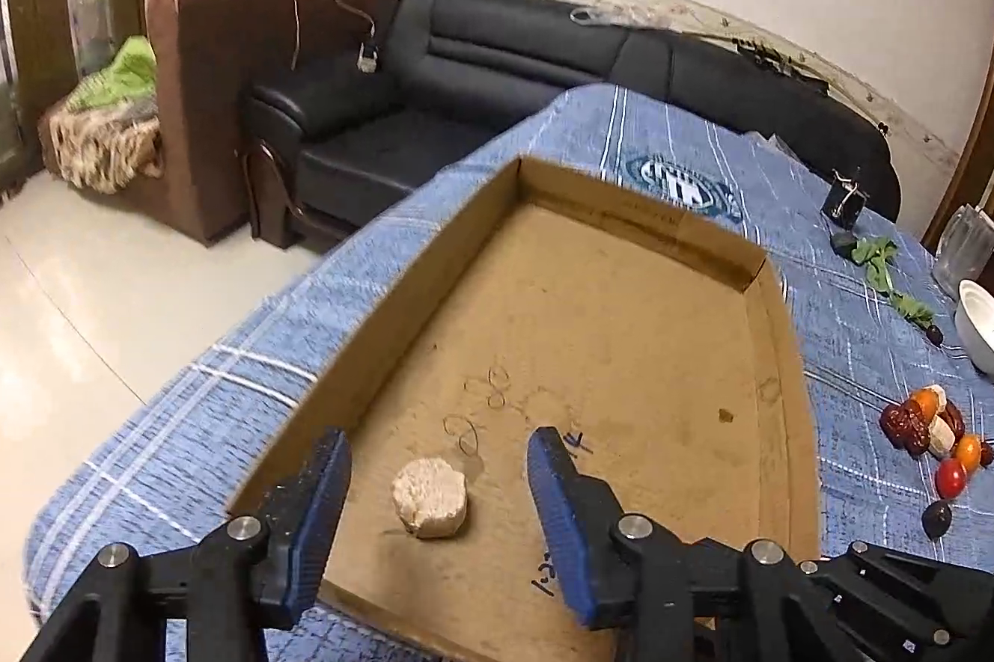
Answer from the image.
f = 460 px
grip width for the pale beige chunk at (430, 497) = 0.026 m
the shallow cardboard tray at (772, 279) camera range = 0.253 m
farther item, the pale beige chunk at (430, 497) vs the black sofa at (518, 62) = The black sofa
